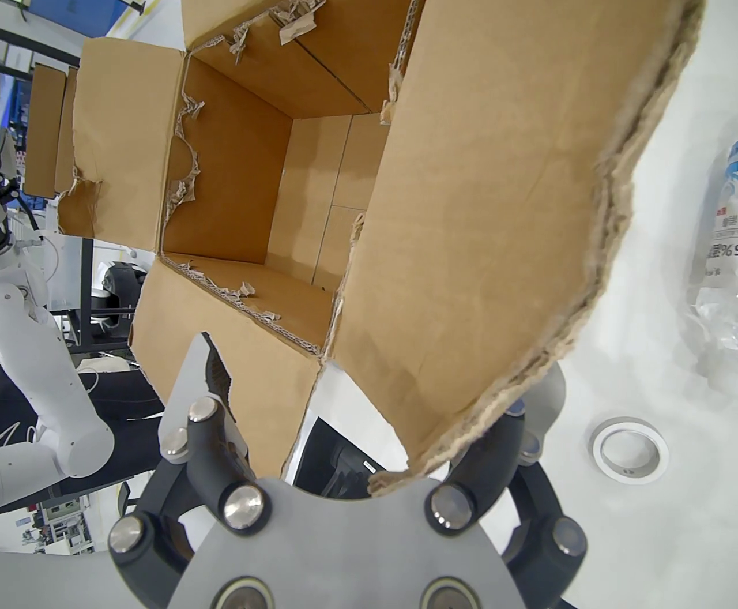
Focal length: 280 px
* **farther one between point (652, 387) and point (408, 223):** point (652, 387)
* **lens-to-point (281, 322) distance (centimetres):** 22.1
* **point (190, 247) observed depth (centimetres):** 35.9
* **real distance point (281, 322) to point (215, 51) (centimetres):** 29.1
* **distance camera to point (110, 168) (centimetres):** 31.0
